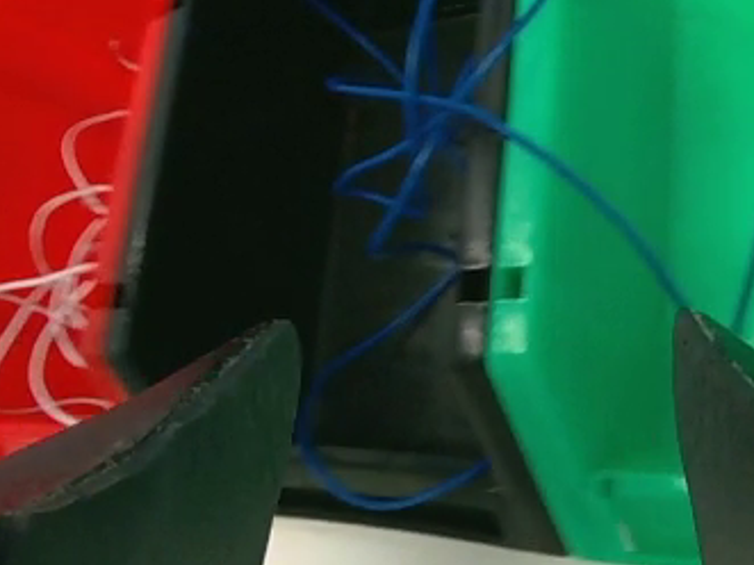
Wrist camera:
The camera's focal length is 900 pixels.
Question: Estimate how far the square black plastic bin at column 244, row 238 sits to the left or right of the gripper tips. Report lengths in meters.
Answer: 0.080 meters to the left

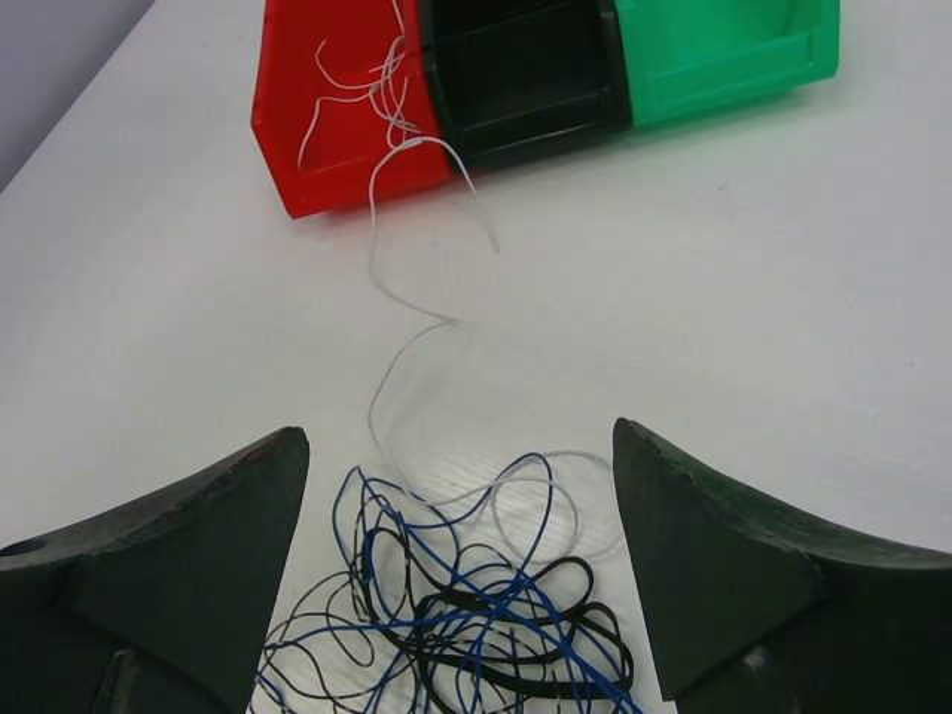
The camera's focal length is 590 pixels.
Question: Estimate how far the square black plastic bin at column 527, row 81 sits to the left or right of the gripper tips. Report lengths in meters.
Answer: 0.044 meters to the right

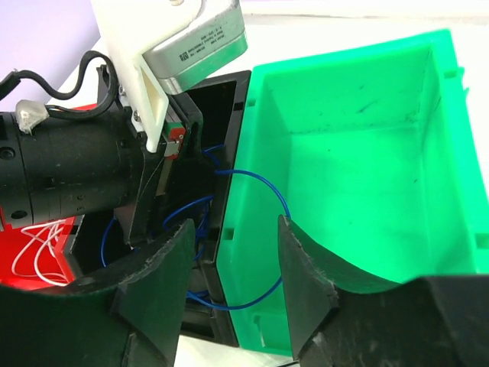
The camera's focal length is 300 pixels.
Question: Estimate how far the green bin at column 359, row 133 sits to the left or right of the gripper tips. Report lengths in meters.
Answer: 0.098 meters to the right

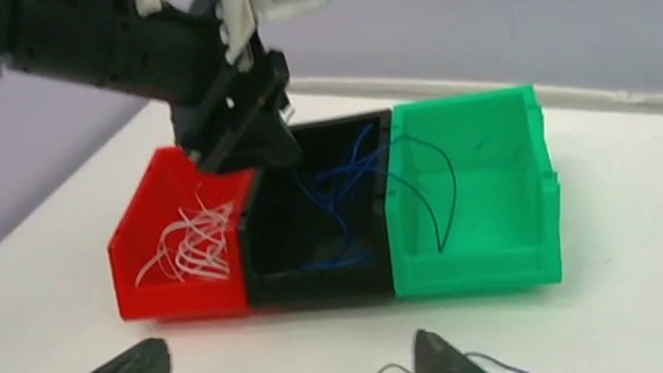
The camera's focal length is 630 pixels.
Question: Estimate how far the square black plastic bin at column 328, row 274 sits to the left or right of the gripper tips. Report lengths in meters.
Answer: 0.019 meters to the right

